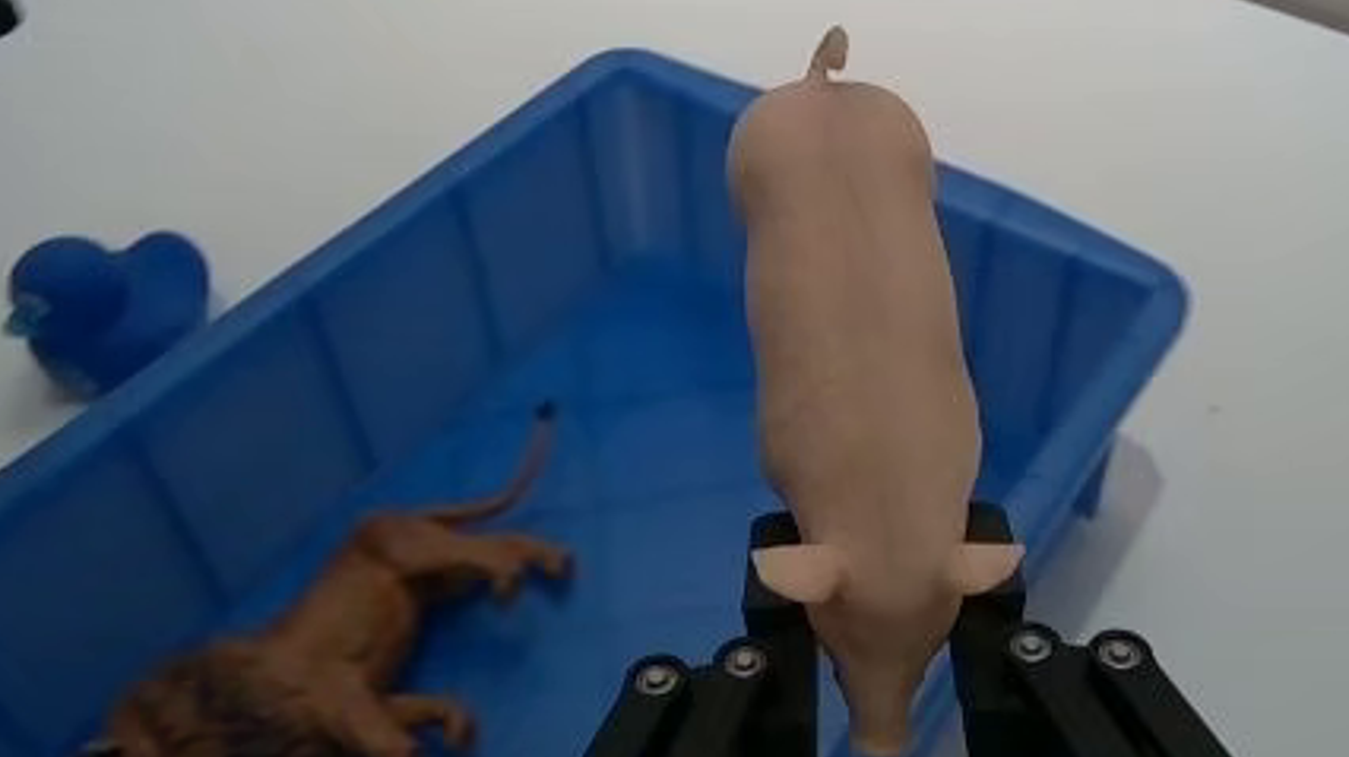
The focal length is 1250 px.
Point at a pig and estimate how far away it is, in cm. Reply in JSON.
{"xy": [866, 397], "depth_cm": 16.1}
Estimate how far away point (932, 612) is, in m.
0.156
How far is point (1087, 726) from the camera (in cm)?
13.6
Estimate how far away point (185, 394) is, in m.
0.255
